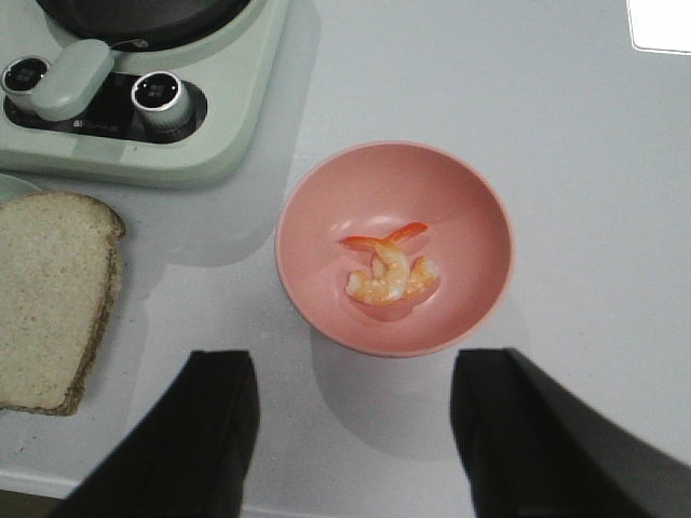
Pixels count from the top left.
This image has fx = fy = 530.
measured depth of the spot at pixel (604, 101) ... 40.9 centimetres
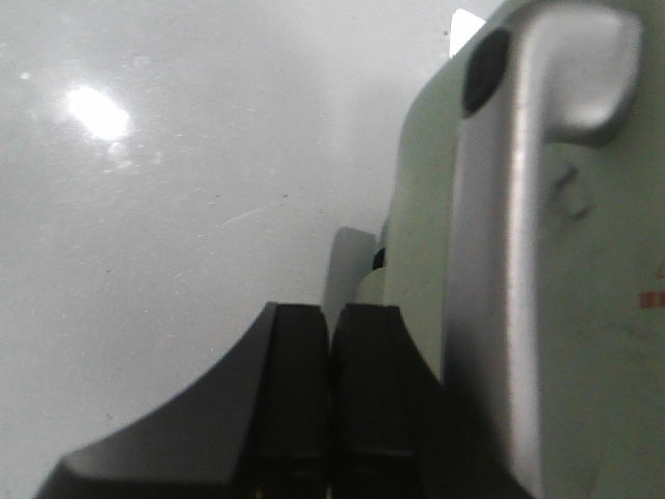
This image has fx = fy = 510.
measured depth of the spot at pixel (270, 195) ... 33.0 centimetres
